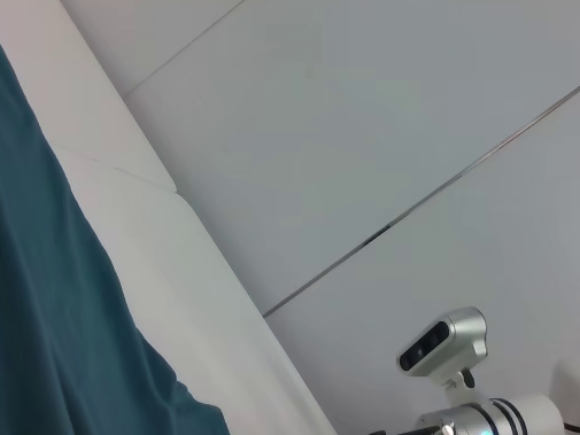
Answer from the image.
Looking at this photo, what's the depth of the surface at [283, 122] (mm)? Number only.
958
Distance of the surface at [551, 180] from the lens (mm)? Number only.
854
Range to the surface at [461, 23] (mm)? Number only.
901
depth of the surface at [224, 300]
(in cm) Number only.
81.3
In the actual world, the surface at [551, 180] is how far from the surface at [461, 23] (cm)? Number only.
23.3
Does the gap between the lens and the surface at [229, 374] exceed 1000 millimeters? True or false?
False
